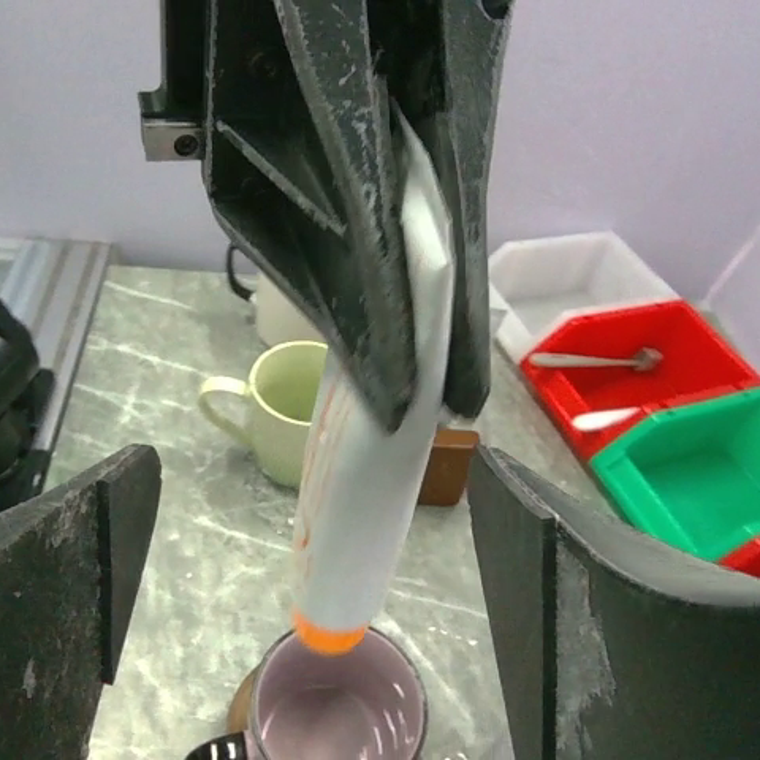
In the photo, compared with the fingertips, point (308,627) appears lower.
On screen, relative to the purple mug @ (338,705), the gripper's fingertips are higher.
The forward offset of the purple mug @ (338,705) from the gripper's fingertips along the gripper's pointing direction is 3.3 centimeters.
